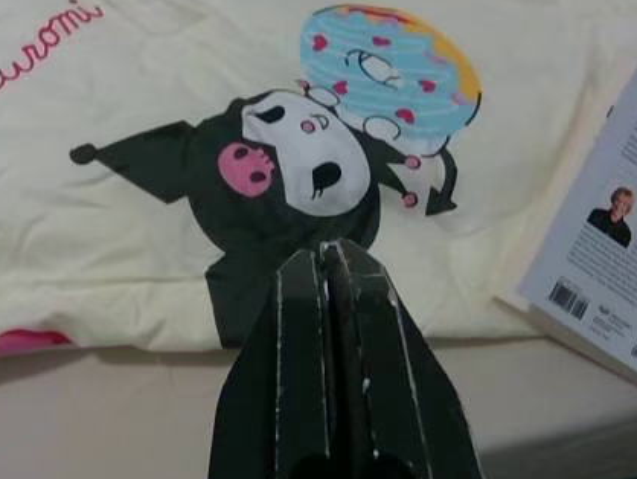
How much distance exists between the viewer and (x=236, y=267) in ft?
1.297

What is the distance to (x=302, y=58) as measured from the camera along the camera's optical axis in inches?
17.93

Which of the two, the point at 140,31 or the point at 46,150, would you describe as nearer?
the point at 46,150

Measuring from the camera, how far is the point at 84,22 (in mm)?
476

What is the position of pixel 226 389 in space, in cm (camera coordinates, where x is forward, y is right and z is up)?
(7.7, -1.1, -1.8)

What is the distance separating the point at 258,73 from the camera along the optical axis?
1.474ft

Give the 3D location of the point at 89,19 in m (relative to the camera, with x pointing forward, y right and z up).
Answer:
(0.478, -0.181, 0.174)

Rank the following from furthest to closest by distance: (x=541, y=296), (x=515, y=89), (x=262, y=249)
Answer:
(x=515, y=89)
(x=262, y=249)
(x=541, y=296)

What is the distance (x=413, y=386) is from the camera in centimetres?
7.4

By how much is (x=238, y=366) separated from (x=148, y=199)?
33.9 centimetres

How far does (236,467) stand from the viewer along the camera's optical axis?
68mm

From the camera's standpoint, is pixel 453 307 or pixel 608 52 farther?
pixel 608 52

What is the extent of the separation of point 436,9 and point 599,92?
133 millimetres

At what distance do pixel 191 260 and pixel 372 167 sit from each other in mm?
132

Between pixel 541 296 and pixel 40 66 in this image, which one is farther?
pixel 40 66

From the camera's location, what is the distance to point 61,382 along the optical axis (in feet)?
1.297

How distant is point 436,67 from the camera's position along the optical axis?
451 millimetres

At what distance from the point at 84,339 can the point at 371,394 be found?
1.111 ft

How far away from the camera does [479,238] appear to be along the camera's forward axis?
411mm

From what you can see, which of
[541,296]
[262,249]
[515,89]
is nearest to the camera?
[541,296]

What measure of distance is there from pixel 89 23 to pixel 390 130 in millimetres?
254

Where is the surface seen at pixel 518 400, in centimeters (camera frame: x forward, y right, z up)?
(39.4, 12.1, -9.7)

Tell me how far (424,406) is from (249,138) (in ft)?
1.203
